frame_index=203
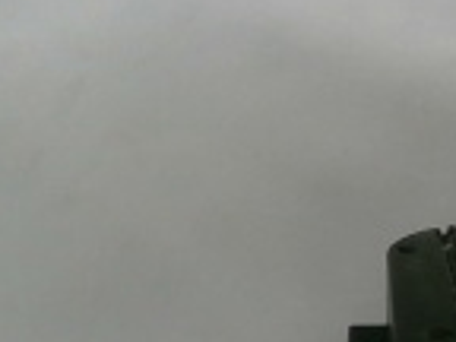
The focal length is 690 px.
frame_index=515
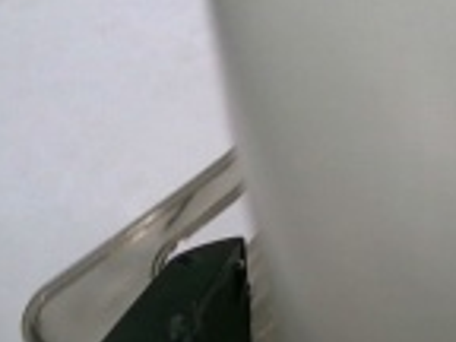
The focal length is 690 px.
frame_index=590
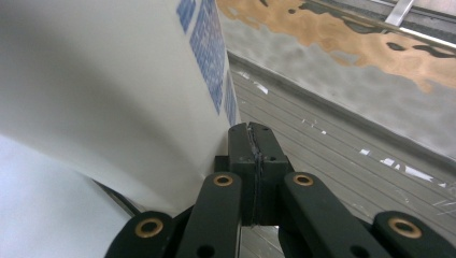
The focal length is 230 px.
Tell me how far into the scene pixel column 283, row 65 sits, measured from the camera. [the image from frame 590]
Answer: 7.9 in
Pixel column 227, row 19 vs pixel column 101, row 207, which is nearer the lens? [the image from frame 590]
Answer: Pixel column 101, row 207
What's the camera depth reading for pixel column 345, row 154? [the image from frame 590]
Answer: 6.7 in
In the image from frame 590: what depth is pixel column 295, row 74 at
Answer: 7.9 in
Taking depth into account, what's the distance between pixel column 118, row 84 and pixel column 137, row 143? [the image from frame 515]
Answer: 1.6 in
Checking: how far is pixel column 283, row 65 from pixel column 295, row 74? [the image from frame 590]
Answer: 0.5 in
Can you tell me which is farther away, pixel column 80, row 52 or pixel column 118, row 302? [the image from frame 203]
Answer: Pixel column 80, row 52
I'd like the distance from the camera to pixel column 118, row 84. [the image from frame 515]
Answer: 13.5 in
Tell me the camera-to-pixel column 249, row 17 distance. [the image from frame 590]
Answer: 7.3 in
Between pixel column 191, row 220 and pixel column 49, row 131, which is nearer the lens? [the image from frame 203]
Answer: Pixel column 191, row 220
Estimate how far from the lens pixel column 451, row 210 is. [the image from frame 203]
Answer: 5.6 in
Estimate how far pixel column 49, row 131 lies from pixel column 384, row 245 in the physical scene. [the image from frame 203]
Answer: 3.6 in
